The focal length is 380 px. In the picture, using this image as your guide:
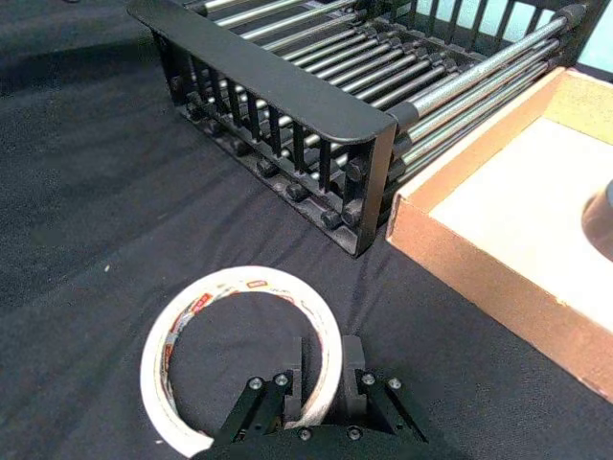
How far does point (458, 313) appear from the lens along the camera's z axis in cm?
19.6

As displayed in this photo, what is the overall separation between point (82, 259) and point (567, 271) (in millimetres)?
281

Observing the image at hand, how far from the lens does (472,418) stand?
0.535ft

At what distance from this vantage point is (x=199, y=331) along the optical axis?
19.3 centimetres

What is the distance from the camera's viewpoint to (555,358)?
179 mm

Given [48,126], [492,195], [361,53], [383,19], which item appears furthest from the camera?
[383,19]

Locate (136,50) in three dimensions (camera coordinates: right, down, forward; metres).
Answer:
(-0.188, -0.202, 0.408)

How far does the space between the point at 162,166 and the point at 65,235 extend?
8.0 cm

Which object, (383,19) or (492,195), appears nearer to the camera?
(492,195)

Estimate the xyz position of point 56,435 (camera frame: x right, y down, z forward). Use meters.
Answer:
(-0.109, 0.086, 0.162)

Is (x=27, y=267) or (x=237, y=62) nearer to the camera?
(x=237, y=62)

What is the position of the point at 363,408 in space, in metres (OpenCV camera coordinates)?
(0.022, 0.071, 0.154)

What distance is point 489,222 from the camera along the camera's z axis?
0.766 feet

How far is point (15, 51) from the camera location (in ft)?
1.33

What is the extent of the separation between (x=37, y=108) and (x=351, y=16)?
311mm

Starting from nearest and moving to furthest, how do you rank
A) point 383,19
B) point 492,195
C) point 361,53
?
1. point 492,195
2. point 361,53
3. point 383,19

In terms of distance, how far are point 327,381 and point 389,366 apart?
0.103ft

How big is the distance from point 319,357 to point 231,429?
0.06 m

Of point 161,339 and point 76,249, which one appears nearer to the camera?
point 161,339

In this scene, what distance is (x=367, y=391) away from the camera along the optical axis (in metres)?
0.15

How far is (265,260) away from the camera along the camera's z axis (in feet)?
0.73

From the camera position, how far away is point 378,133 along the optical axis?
0.15 m

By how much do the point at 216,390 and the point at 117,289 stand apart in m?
0.08
